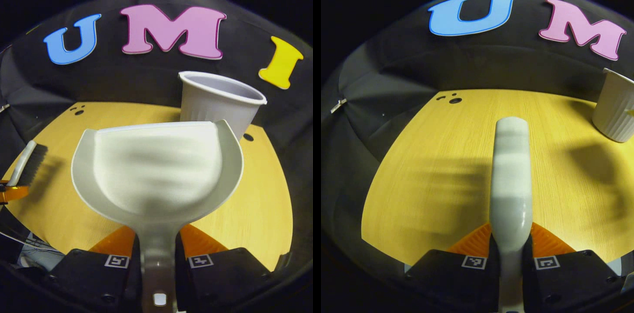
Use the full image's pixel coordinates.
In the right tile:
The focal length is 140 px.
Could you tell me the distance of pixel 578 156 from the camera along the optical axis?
0.284 metres

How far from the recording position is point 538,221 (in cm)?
20.4

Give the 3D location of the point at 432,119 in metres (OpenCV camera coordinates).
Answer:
(-0.169, -0.150, 0.474)

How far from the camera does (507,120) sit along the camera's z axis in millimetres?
141

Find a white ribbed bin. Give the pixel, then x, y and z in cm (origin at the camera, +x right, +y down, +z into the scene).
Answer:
(620, 111), at (40.7, -16.3, 22.4)

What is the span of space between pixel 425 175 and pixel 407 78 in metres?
0.587

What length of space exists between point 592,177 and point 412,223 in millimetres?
415

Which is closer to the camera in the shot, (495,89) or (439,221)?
(439,221)

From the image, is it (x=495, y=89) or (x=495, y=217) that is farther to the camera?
(x=495, y=89)

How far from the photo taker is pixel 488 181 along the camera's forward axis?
279mm

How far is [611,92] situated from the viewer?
0.226m

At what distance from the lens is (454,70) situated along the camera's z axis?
19.70 inches

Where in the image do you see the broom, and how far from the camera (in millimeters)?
[510,174], 113 millimeters

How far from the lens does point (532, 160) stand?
0.300 m

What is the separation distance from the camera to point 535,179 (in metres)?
0.264

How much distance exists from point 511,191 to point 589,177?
0.858ft

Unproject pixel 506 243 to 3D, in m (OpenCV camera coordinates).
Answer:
(0.019, 0.078, 0.088)

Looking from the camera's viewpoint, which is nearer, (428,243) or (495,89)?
(428,243)

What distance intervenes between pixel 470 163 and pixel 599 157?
1.122ft
